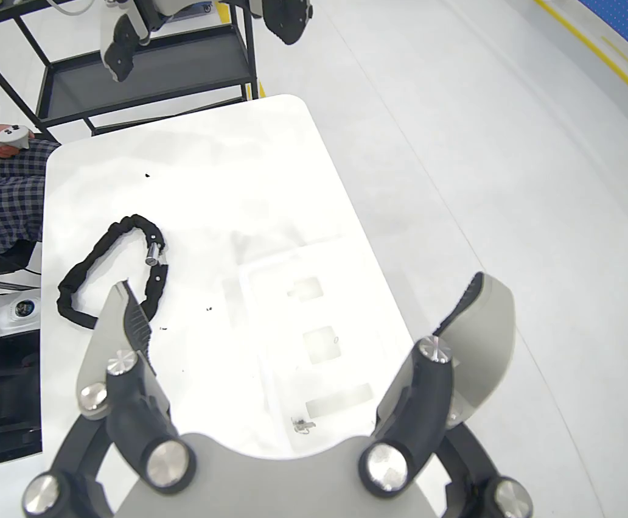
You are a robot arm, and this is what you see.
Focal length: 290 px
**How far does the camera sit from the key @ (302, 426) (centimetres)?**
39.9 cm

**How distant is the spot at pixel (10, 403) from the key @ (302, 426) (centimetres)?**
78.4 cm

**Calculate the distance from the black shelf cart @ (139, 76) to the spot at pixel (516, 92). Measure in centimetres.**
197.1 cm

